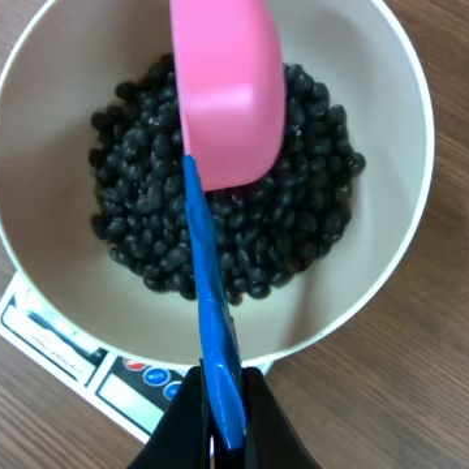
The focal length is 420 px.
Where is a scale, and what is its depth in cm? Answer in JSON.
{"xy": [129, 388], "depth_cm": 23.6}
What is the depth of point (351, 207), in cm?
19.7
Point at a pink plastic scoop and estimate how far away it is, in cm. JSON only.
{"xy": [227, 47], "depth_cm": 12.3}
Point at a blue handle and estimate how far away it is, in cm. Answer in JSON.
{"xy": [219, 343], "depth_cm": 7.9}
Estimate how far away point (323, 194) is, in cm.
19.4
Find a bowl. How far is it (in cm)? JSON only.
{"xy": [91, 43], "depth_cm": 18.8}
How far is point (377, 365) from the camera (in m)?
0.239
